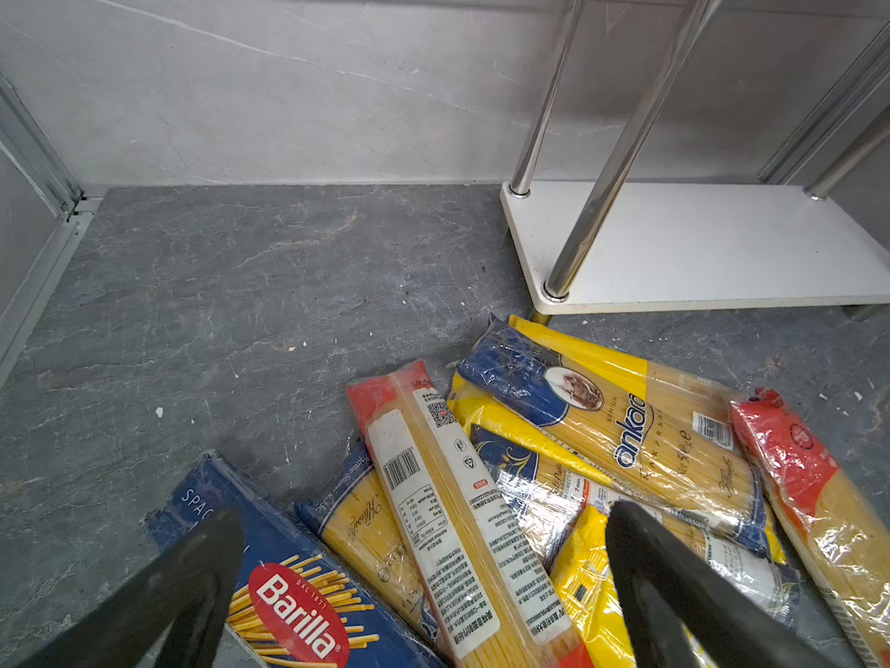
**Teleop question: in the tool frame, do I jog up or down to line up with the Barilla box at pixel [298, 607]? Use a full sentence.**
In the gripper's frame, the vertical direction toward the Barilla box at pixel [298, 607] is down.

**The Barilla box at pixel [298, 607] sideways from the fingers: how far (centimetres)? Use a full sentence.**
The lateral offset of the Barilla box at pixel [298, 607] from the gripper fingertips is 8.4 centimetres to the left.

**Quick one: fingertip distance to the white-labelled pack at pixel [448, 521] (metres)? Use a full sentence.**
Right now, the white-labelled pack at pixel [448, 521] is 0.196 metres from the gripper tips.

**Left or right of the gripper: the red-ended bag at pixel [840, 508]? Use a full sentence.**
Relative to my fingers, the red-ended bag at pixel [840, 508] is on my right.

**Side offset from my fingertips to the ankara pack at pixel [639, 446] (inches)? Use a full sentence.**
With respect to the gripper tips, the lateral displacement of the ankara pack at pixel [639, 446] is 7.3 inches to the right.

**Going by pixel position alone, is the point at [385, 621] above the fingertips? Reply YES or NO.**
NO.

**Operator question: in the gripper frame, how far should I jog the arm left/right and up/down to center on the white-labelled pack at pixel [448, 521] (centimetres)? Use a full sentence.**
To line the gripper up with the white-labelled pack at pixel [448, 521] in its own frame, it should move 1.8 centimetres to the right and 15.6 centimetres down.

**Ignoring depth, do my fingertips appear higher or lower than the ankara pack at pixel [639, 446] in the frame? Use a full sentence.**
In the frame, the fingertips appear lower than the ankara pack at pixel [639, 446].

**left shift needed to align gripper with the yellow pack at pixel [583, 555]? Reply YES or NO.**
NO

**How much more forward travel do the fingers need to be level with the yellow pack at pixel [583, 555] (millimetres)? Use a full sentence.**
Along the gripper's pointing direction, the yellow pack at pixel [583, 555] lies ahead of the fingertips by 113 millimetres.

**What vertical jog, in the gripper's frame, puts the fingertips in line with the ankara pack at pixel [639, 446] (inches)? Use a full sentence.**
The up/down offset of the ankara pack at pixel [639, 446] from the tool axis, in gripper coordinates, is 5.9 inches down.

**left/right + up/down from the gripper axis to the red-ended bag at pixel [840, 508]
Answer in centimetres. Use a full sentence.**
The in-plane displacement from the gripper axis to the red-ended bag at pixel [840, 508] amounts to 34.8 centimetres to the right and 18.6 centimetres down.

